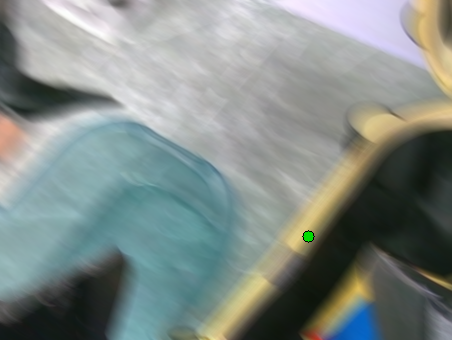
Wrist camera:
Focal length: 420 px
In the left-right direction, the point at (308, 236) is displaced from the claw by 4.2 cm to the right.
